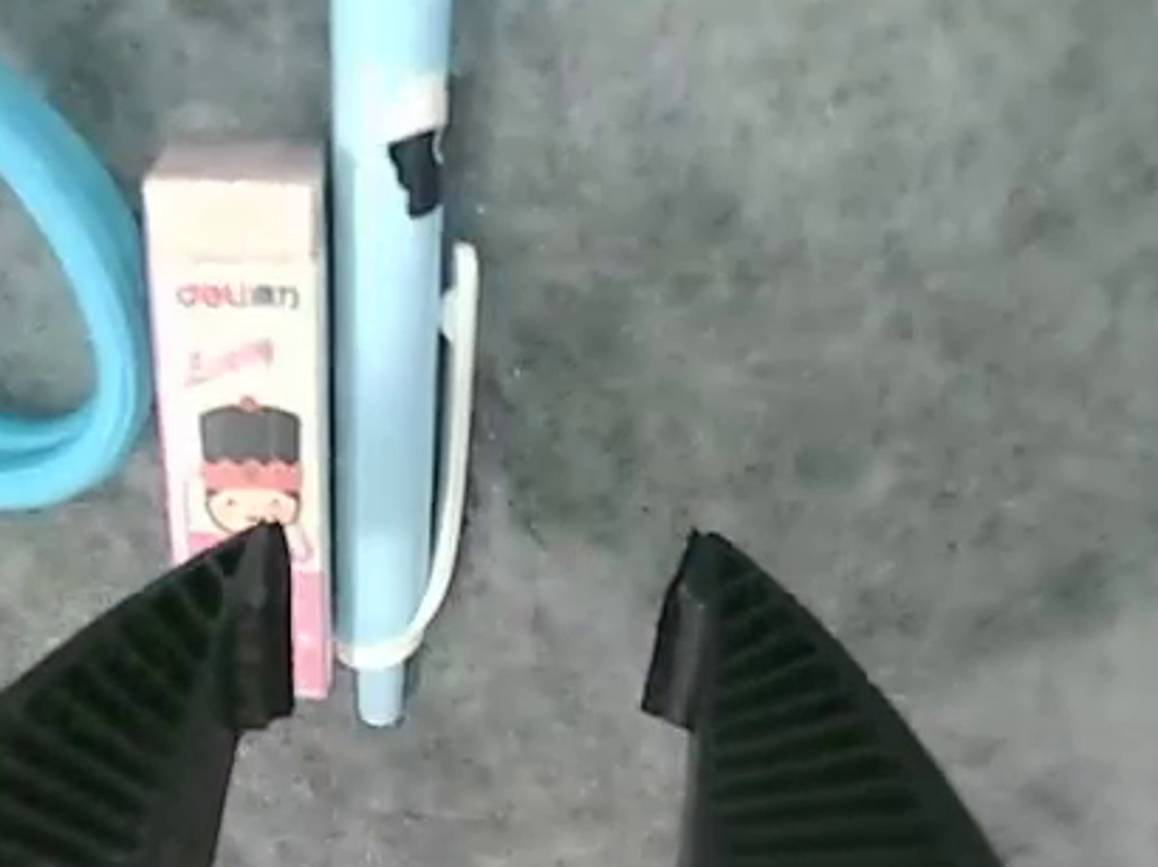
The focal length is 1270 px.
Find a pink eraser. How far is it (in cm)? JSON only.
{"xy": [235, 340], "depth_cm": 12.2}
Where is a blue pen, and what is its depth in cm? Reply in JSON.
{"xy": [396, 29], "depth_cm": 11.6}
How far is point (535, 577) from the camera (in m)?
0.149
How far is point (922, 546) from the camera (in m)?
0.145
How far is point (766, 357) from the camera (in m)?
0.136
